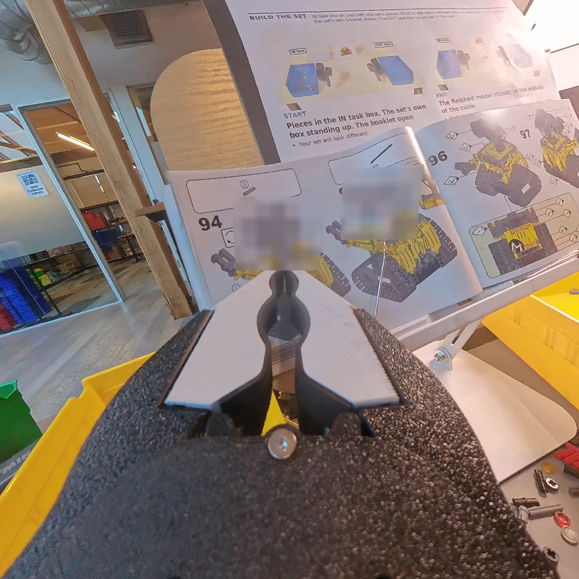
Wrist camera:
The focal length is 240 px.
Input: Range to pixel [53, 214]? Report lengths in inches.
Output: 121.5 in
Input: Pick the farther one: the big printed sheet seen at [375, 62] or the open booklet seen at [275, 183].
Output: the big printed sheet
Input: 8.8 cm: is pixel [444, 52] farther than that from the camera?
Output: yes
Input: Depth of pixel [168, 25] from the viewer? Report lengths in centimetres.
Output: 265.6 cm
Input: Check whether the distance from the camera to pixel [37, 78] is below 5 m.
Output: yes
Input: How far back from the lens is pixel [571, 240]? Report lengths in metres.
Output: 0.191 m
